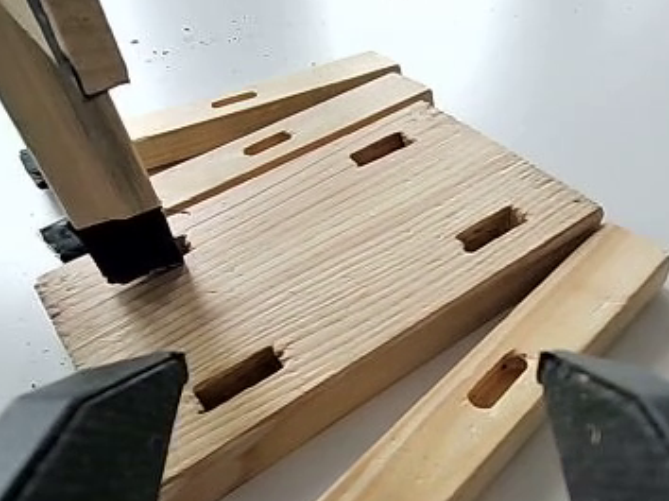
Let me know the depth of point (617, 384).
[1] 0.072m [2] 0.253m [3] 0.135m
[1] 0.072m
Which is farther away in this picture, point (477, 273) or point (161, 418)?
[1] point (161, 418) [2] point (477, 273)
[2] point (477, 273)
Along the viewing direction, how far away is point (458, 161)?
[1] 0.573m [2] 0.397m [3] 0.275m
[3] 0.275m
Estimate the extra distance from the camera to point (101, 280) compared with point (93, 416).
[1] 0.172m [2] 0.065m [3] 0.105m
[1] 0.172m
What's the length of the vector from point (477, 273) to point (93, 416)?
[1] 0.089m [2] 0.167m [3] 0.589m [4] 0.314m
[2] 0.167m
Point (613, 265) is how far from the camera?
[1] 0.215m [2] 0.105m
[1] 0.215m
How far is point (617, 384) to point (101, 280)?
[1] 0.779m [2] 0.412m [3] 1.474m [4] 0.218m
[4] 0.218m
